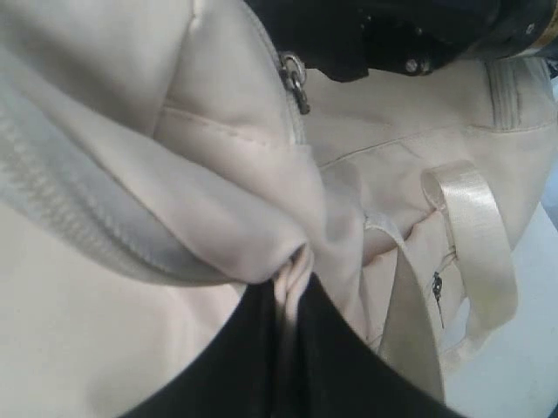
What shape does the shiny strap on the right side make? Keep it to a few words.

a curved loop

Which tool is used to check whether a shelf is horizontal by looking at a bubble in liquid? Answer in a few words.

a spirit level

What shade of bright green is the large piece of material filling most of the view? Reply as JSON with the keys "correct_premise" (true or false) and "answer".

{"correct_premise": false, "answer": "The material isn't bright green; it is a pale pinkish beige."}

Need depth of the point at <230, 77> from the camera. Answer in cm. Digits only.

12.6

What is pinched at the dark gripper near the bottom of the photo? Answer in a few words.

a fold of pale fabric

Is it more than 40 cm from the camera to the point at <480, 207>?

no

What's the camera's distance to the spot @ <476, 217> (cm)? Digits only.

29.4

